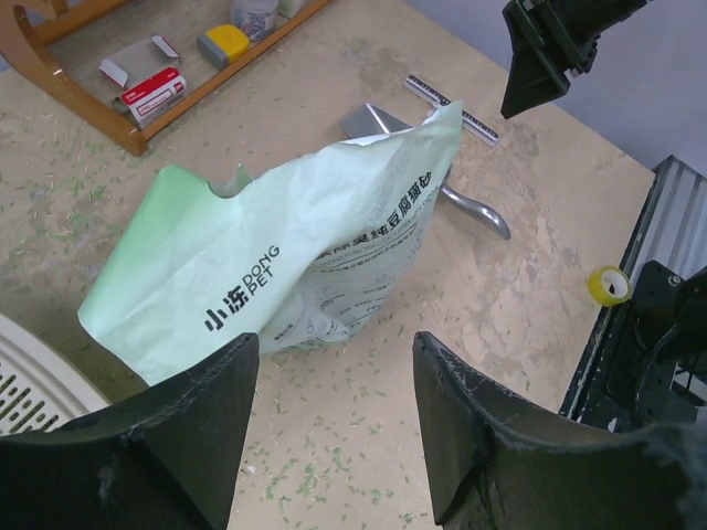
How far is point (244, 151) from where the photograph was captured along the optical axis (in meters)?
0.490

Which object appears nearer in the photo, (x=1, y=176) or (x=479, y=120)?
(x=1, y=176)

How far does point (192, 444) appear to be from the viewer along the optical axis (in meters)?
0.086

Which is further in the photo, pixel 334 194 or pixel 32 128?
pixel 32 128

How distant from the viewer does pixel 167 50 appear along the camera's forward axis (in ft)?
1.605

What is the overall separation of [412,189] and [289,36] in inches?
16.05

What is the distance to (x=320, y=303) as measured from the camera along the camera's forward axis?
1.128ft

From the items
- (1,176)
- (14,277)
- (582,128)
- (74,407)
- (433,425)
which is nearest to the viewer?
(433,425)

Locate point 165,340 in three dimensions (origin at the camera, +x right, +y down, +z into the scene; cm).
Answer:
(-12.0, 4.4, 26.4)

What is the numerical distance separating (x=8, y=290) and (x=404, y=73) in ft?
1.708

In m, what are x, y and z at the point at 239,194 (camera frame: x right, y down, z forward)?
(-0.073, -0.045, 0.261)

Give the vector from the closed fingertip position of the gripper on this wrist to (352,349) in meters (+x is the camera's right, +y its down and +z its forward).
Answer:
(0.002, 0.056, 0.285)

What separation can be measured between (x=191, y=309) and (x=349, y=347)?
20.1 centimetres

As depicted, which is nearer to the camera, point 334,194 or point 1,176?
point 334,194

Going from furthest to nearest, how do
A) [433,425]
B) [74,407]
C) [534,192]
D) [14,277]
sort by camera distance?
[534,192] → [14,277] → [74,407] → [433,425]

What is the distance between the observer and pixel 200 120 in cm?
49.2

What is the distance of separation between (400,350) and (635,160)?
51.5cm

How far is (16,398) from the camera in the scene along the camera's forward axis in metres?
0.282

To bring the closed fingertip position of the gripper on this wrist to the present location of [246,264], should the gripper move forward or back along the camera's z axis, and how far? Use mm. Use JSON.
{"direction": "forward", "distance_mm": 113}

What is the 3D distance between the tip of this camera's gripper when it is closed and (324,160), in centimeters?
13.2

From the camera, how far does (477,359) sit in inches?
18.04

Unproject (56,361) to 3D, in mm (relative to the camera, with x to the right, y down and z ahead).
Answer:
(-208, 64, 292)

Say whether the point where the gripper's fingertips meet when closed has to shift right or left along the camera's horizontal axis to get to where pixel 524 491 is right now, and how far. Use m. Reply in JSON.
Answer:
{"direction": "right", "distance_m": 0.030}

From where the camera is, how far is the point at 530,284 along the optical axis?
0.507 metres

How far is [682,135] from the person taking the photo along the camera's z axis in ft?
1.987

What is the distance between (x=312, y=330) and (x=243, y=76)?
1.203ft

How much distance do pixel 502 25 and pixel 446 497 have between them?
2.234 ft
